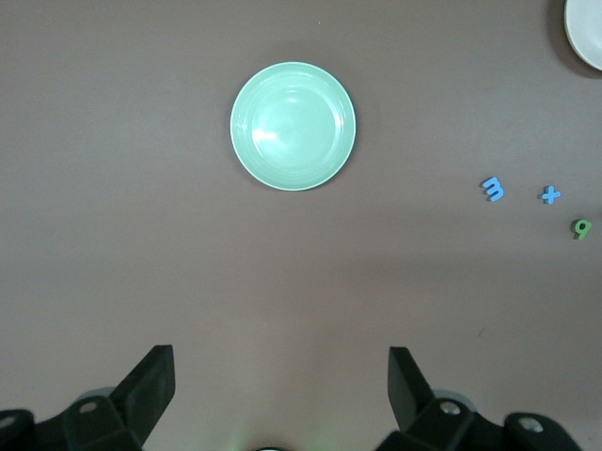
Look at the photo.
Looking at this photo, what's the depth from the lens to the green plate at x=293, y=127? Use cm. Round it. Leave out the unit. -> 60
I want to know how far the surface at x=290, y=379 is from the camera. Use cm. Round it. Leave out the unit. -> 68
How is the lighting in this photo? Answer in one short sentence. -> The lighting is soft and a little dim, with some shiny reflections.
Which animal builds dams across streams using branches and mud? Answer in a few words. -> The beaver
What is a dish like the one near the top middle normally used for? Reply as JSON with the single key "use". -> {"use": "serving or holding food"}
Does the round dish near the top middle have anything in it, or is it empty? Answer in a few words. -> It is empty
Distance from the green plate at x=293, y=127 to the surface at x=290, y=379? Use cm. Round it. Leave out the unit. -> 45
